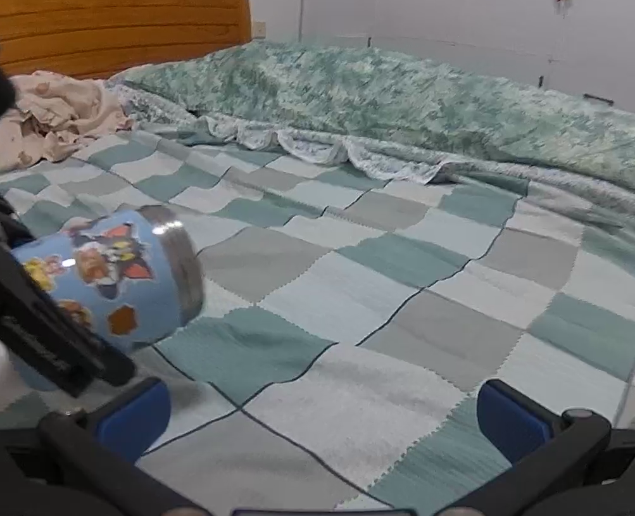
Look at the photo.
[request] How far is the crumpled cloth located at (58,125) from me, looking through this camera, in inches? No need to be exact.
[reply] About 36 inches.
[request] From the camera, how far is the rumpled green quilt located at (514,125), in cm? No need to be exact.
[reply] About 72 centimetres.
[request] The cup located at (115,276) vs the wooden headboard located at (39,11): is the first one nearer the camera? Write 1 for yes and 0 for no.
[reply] 1
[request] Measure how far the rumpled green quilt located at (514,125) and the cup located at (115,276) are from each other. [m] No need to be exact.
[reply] About 0.69 metres.
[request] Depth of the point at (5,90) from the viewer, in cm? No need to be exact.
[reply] About 15 centimetres.
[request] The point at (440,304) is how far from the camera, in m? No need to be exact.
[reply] About 0.40 metres.
